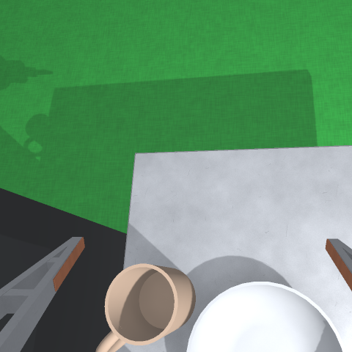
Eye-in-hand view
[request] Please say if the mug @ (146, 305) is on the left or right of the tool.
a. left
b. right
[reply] a. left
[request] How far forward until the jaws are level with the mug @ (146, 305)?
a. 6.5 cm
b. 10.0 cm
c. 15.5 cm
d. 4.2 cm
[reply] c. 15.5 cm
